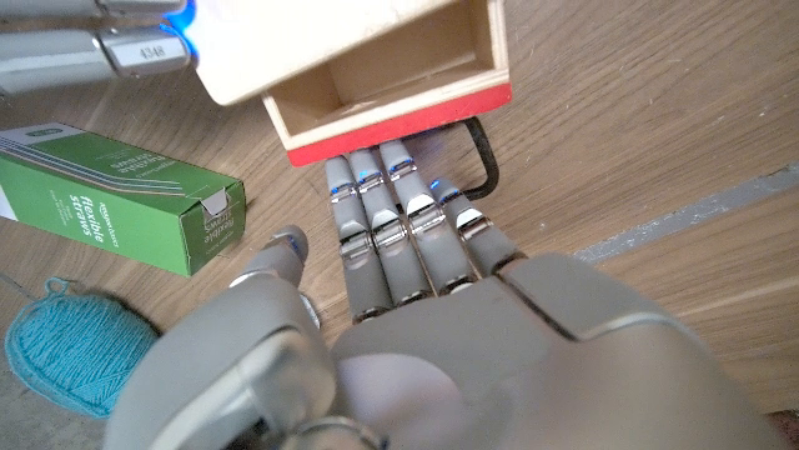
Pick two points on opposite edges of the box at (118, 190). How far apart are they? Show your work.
Physical span ≈ 9.7 cm
Edges: (100, 248), (133, 146)
Span in pixels = √((133 - 100)² + (248 - 146)²) = 107 px
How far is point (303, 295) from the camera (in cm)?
34.1
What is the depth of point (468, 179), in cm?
24.0
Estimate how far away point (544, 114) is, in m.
0.207
